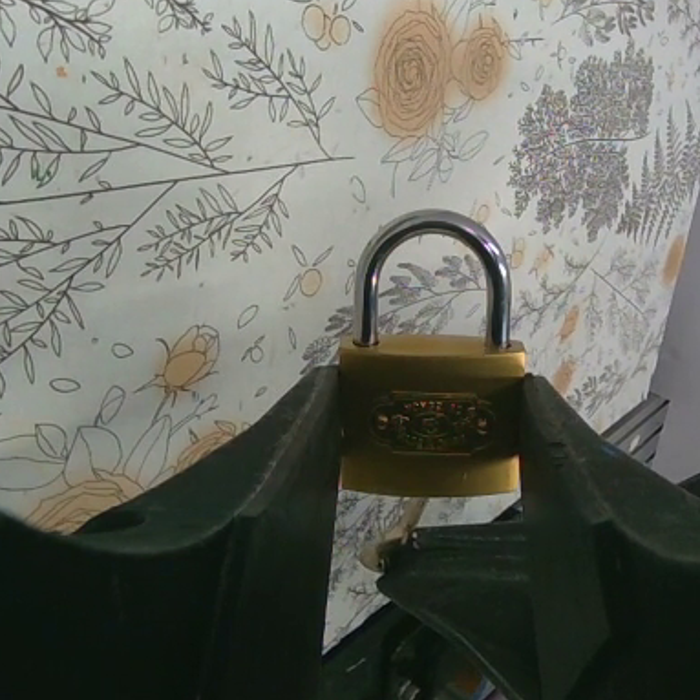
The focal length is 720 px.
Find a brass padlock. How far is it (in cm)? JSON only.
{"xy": [428, 399], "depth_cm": 13.8}
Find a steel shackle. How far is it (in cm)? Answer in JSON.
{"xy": [421, 223], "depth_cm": 13.3}
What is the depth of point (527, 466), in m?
0.095
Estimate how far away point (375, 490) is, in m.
0.087
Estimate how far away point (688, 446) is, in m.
0.631
